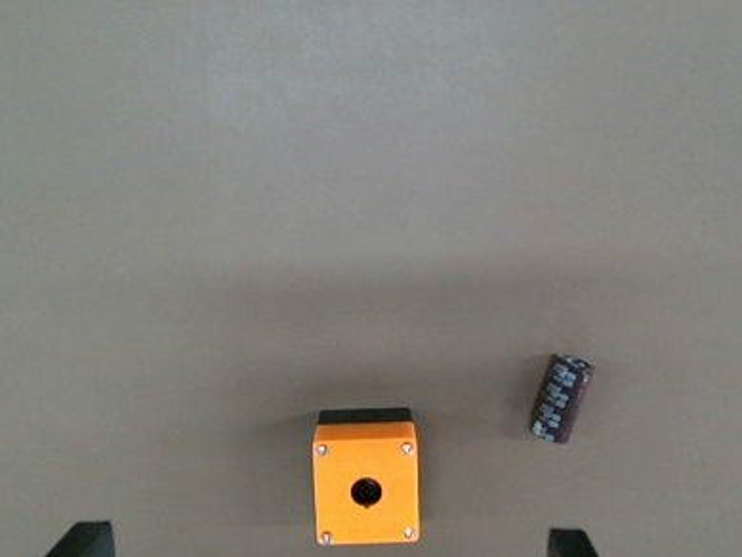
**Question:** Can I get the width of the orange box?
[A] 2 cm
[B] 4 cm
[C] 3 cm
[D] 7 cm
**Answer:** [D] 7 cm

**Question:** how far away is the orange box from the camera in this shot
[A] 25 cm
[B] 35 cm
[C] 51 cm
[D] 17 cm
**Answer:** [C] 51 cm

